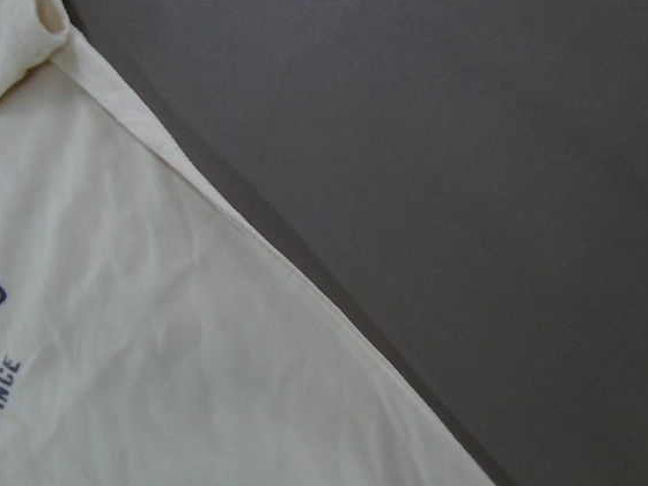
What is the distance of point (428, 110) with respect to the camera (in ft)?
0.655

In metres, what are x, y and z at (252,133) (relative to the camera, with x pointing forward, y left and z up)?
(0.217, 0.029, 0.045)

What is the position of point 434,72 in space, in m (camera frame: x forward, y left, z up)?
(0.200, -0.041, 0.064)

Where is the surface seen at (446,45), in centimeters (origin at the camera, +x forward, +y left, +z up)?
(19.9, -4.6, 7.4)

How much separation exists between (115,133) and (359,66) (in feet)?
0.364

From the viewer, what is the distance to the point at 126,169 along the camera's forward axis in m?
0.231

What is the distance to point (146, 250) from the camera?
0.226 m

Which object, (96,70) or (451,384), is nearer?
(451,384)

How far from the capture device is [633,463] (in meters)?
0.177

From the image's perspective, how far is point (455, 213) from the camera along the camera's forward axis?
0.195 m

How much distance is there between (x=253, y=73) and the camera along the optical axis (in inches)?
8.61

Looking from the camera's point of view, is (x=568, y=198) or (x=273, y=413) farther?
(x=273, y=413)

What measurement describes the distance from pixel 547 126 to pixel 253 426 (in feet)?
0.511

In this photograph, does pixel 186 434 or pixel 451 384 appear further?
pixel 186 434

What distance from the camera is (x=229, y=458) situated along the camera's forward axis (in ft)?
0.694

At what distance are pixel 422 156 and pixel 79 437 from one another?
0.184m

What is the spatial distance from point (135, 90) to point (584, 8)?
18.1cm

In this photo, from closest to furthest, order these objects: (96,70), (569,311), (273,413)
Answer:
(569,311) → (273,413) → (96,70)

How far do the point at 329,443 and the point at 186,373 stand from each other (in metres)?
0.064

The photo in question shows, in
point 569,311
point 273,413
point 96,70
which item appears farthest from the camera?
point 96,70

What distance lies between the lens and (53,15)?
0.229m

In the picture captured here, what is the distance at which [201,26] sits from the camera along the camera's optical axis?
0.741ft

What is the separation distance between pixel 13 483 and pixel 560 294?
0.788 ft
